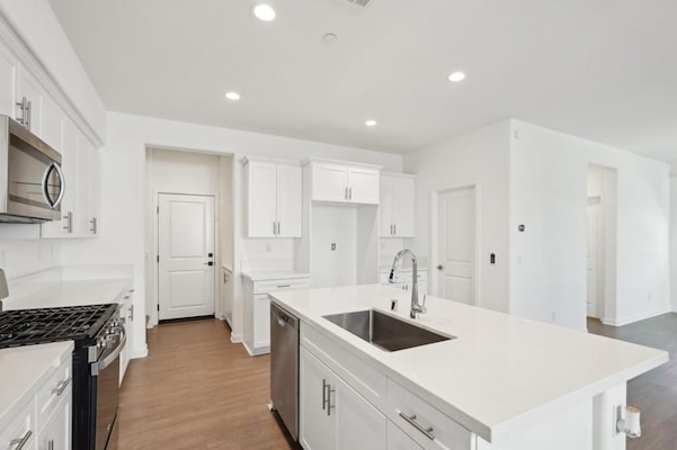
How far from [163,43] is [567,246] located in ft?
16.4

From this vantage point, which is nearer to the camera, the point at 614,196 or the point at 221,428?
the point at 221,428

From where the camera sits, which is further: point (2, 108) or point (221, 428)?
point (221, 428)

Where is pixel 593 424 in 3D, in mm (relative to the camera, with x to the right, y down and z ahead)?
(946, 742, 1170)

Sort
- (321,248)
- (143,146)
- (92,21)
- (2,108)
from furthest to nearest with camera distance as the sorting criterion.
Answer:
(321,248) → (143,146) → (92,21) → (2,108)

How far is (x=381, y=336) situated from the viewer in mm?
2067

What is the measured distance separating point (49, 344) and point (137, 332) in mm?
2645

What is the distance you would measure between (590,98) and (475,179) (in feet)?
4.55

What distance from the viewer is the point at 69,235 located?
8.15 feet

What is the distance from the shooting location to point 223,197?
5.20m

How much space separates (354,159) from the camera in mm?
5155

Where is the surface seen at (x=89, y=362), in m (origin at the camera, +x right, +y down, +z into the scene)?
(-1.13, 0.63, 1.50)

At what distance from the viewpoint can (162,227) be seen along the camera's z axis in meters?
5.29

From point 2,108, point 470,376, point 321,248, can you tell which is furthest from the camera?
point 321,248

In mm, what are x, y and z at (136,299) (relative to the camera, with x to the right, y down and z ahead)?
(-2285, 854, 3751)

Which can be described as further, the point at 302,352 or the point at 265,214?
the point at 265,214

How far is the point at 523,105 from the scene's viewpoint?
3.37m

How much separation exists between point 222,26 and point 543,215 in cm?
402

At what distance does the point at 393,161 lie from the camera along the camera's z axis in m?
5.53

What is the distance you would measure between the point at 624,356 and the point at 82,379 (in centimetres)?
231

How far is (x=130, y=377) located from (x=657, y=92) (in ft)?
19.0

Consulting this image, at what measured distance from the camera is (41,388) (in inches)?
45.3

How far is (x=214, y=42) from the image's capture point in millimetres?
2335
